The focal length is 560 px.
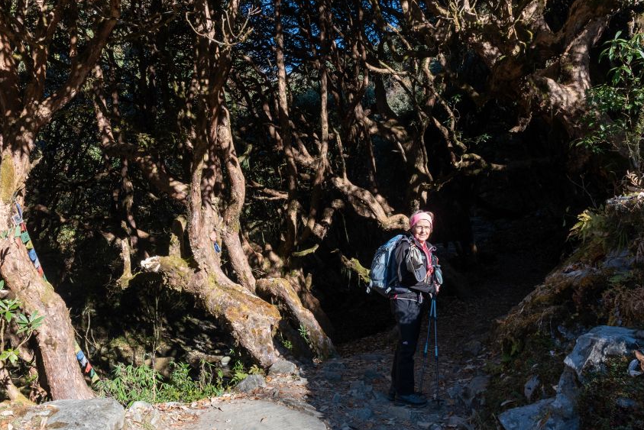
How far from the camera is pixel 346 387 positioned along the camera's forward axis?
628cm

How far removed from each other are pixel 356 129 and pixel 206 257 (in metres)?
4.03

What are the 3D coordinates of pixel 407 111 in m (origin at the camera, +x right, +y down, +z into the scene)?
(1.88, -2.27, 12.41)

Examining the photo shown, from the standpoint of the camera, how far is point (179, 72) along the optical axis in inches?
389

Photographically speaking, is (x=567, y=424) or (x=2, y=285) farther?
(x=2, y=285)

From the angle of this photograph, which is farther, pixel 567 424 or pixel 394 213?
pixel 394 213

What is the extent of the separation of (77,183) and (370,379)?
21.7 feet

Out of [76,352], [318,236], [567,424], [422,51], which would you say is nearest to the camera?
[567,424]

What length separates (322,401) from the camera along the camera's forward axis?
19.3 ft

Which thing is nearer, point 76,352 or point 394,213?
point 76,352

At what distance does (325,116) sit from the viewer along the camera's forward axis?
9.28 m

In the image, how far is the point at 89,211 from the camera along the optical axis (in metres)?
11.0

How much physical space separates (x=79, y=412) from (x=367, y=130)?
23.2 ft

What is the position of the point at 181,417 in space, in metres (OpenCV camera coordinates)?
(-1.38, 1.99, 5.43)

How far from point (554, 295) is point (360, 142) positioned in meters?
6.29

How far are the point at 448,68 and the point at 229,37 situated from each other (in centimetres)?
357

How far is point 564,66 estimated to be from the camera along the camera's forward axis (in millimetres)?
7416

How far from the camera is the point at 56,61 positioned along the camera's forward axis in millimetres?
8287

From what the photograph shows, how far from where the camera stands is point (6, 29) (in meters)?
5.96

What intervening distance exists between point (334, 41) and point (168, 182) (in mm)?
4140

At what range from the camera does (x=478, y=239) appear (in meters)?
16.1

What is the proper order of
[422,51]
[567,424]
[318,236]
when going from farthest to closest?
[318,236]
[422,51]
[567,424]

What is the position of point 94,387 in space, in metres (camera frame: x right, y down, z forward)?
(-2.97, 2.25, 7.21)
